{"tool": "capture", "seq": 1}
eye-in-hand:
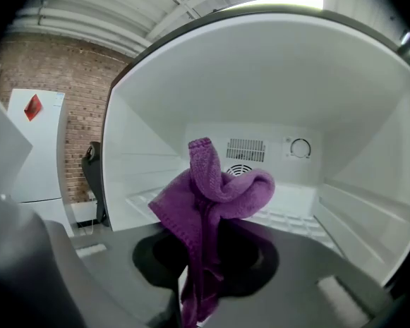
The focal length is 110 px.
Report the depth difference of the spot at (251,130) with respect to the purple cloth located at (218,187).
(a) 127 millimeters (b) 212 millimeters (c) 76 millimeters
a
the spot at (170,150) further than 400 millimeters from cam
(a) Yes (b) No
b
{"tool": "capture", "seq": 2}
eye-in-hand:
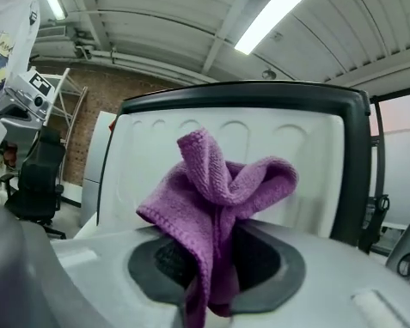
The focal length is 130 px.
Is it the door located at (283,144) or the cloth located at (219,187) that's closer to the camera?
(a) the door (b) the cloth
b
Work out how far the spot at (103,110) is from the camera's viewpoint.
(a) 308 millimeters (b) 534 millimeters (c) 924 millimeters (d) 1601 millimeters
d
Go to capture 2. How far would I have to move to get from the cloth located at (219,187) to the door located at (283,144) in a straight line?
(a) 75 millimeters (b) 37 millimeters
a
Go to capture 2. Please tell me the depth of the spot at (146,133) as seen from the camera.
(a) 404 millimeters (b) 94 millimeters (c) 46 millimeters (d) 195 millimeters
d
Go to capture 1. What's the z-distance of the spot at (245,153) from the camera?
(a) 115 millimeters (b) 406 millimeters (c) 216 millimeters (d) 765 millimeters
c
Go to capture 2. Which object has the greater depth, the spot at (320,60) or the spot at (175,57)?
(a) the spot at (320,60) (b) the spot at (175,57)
b
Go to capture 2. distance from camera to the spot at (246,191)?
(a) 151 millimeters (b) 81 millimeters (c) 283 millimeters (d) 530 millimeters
b
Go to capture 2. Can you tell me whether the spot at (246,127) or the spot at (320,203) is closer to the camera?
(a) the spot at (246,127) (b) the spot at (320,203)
b
